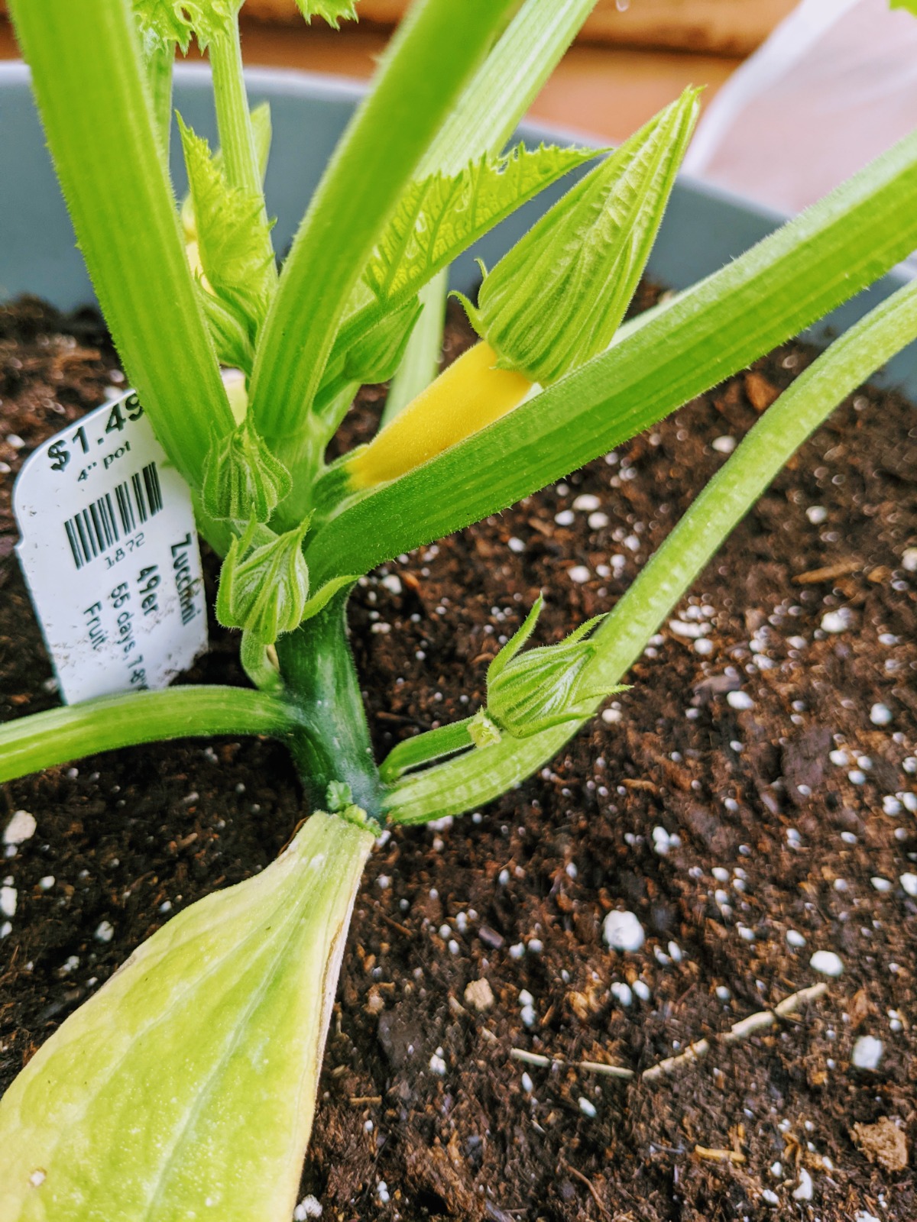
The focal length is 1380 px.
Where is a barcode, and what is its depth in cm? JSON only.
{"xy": [114, 516], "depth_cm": 32.3}
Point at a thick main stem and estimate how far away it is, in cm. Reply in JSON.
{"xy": [328, 708], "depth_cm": 35.4}
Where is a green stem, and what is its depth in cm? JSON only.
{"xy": [238, 122], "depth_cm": 32.9}
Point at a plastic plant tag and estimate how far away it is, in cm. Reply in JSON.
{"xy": [111, 554], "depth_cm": 32.8}
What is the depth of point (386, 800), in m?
0.343
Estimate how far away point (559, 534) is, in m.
0.464
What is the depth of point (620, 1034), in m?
0.349
